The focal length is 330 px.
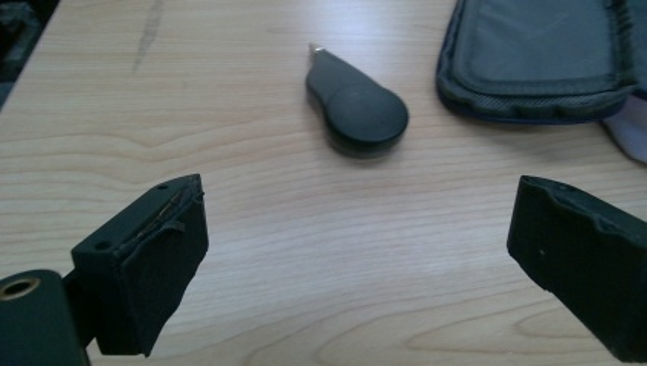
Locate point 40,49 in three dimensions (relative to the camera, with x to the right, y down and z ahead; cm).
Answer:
(-19.5, -9.2, 22.6)

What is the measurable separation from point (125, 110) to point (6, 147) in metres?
0.063

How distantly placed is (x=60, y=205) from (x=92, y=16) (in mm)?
167

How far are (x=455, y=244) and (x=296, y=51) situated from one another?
0.170 metres

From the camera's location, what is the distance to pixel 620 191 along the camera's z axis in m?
0.187

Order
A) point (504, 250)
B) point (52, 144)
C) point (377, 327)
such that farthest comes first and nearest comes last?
point (52, 144)
point (504, 250)
point (377, 327)

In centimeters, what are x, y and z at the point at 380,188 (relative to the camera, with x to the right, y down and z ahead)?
(3.1, 0.3, 18.0)

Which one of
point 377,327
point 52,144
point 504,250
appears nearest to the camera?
point 377,327

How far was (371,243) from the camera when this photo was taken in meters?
0.163

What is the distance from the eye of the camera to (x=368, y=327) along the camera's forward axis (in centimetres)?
14.3

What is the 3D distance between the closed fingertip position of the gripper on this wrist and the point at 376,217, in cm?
6.4

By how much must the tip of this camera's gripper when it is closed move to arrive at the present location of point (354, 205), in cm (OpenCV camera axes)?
(0.6, 1.0, 6.2)

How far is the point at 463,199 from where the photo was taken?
179 millimetres

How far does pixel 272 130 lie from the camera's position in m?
0.198

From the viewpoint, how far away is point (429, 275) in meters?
0.156

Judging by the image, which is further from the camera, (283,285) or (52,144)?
(52,144)

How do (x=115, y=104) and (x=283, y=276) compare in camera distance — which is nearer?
(x=283, y=276)

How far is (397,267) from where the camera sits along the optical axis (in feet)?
0.516

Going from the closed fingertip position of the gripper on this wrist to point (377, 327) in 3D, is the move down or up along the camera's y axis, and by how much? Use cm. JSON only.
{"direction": "down", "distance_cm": 6.0}

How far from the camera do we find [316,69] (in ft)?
0.690

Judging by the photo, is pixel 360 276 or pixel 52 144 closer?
pixel 360 276

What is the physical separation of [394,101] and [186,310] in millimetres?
152

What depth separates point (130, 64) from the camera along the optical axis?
222 mm

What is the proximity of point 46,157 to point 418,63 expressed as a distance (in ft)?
0.786

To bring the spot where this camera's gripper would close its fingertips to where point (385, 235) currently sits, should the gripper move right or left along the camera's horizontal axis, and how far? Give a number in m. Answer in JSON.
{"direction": "right", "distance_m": 0.021}

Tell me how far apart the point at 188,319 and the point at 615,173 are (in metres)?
0.245

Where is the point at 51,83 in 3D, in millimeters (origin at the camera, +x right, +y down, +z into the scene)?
(-174, -64, 210)
